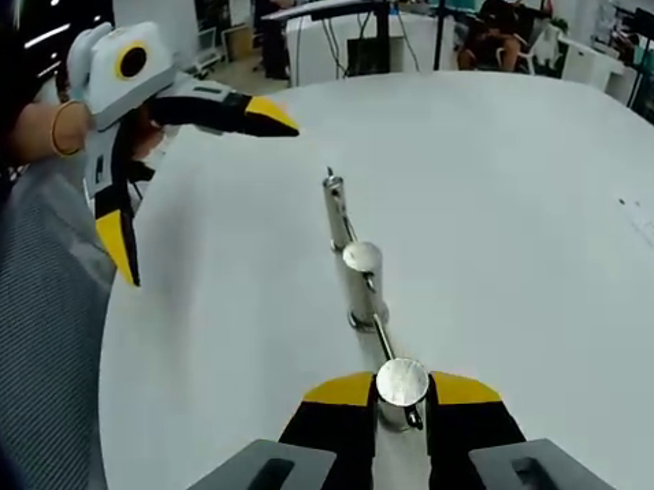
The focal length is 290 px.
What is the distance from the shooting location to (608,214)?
7.87 inches

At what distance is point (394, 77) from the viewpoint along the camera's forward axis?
499mm

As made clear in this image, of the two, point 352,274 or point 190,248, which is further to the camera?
point 190,248

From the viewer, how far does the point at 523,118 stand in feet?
1.14

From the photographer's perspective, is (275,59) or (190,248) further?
(275,59)

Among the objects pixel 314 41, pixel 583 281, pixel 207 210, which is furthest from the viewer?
pixel 314 41

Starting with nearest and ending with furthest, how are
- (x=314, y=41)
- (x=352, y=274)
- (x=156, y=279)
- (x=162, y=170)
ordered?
(x=352, y=274)
(x=156, y=279)
(x=162, y=170)
(x=314, y=41)

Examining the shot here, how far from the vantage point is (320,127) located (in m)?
0.37

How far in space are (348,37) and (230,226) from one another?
1.91 meters

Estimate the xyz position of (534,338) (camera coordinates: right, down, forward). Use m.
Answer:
(0.134, 0.064, 0.148)

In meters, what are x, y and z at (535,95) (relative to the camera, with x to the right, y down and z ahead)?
(0.412, -0.319, 0.423)

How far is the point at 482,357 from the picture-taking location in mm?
150

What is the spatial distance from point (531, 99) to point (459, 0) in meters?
1.35

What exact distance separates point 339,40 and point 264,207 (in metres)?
1.90

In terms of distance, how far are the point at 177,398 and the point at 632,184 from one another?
1.852ft

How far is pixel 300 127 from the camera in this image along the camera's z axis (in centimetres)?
38.2

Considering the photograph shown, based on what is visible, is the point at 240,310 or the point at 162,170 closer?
the point at 240,310

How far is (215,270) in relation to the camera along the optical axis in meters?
0.23

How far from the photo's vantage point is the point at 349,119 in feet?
1.24

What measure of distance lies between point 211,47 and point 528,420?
450.9 centimetres

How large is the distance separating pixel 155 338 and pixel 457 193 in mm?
297

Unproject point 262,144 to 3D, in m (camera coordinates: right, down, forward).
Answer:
(-0.091, -0.133, 0.367)

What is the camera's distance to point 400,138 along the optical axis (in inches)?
12.87
